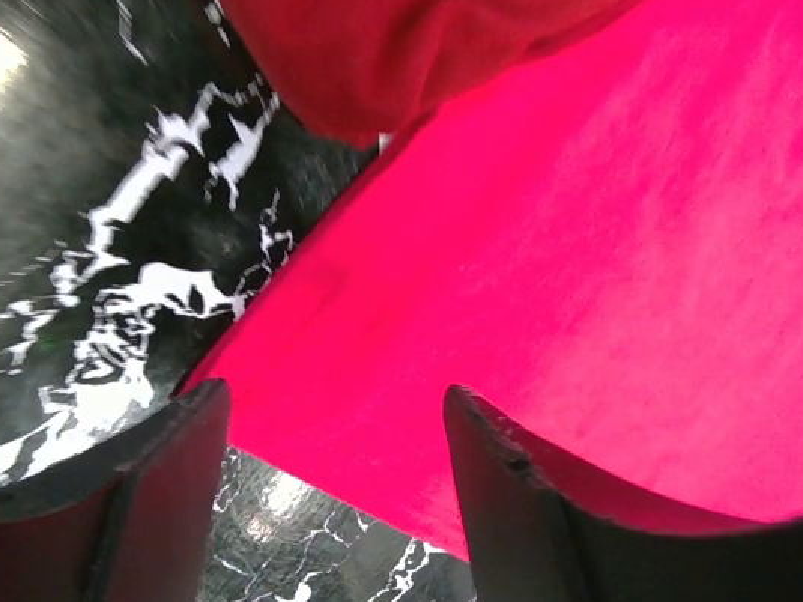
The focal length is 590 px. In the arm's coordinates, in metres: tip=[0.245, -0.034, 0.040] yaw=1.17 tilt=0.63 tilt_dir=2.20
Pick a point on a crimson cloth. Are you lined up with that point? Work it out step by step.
Crimson cloth: at (363, 45)
Going straight down, the gripper lands at: (299, 356)
Gap right in the image: about 0.003 m
Gap up in the image: about 0.083 m
Image right, in the arm's axes = (cos(yaw), sin(yaw)) = (cos(1.17), sin(1.17)) = (0.390, 0.921)
Image up, in the arm's axes = (-sin(yaw), cos(yaw)) = (-0.921, 0.390)
Move = gap right * image right + gap up * image up = 0.003 * (0.390, 0.921) + 0.083 * (-0.921, 0.390) = (-0.075, 0.035) m
New position = tip + move = (0.245, -0.034) + (-0.075, 0.035) = (0.170, 0.001) m
Length of the move = sqrt((-0.075)^2 + 0.035^2) = 0.083 m
Lined up (within 0.02 m)? 0.083 >= 0.02, so no
